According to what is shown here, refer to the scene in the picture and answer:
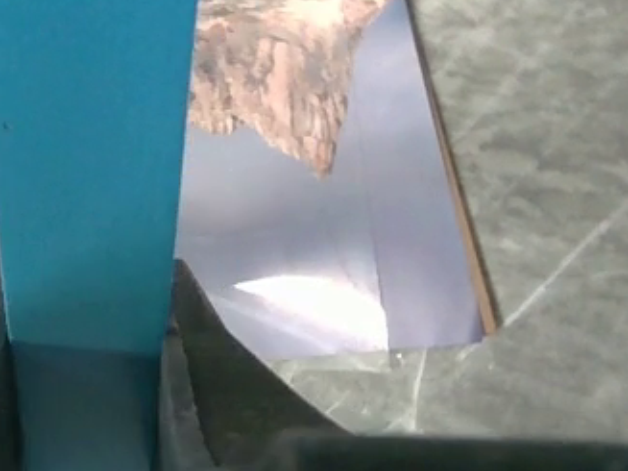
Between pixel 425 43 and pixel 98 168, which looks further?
pixel 425 43

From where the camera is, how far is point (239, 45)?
475mm

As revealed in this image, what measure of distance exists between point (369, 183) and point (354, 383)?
0.112 meters

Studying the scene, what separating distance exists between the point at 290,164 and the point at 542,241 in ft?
0.438

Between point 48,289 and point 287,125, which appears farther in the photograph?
point 287,125

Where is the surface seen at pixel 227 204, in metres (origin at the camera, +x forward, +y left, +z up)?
(0.496, 0.052, 0.018)

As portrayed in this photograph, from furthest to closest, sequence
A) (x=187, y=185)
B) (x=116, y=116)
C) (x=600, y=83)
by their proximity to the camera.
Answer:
1. (x=187, y=185)
2. (x=600, y=83)
3. (x=116, y=116)

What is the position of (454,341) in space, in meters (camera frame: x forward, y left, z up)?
(0.457, -0.068, -0.053)

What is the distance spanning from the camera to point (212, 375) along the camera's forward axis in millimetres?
90

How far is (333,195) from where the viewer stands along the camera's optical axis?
46.8cm

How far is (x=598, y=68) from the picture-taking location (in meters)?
0.411

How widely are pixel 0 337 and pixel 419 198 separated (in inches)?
14.41

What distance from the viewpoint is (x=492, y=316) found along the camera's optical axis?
1.469ft

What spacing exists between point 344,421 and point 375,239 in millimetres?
107

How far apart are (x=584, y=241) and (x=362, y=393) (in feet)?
0.467

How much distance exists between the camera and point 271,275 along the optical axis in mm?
493

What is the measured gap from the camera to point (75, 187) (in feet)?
0.280

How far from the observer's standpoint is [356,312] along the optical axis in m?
0.475

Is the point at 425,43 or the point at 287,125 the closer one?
the point at 425,43

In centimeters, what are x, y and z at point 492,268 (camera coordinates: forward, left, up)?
(44.4, -8.5, -1.5)

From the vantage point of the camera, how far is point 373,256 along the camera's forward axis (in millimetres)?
466

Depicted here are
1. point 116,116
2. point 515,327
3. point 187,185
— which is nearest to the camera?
point 116,116
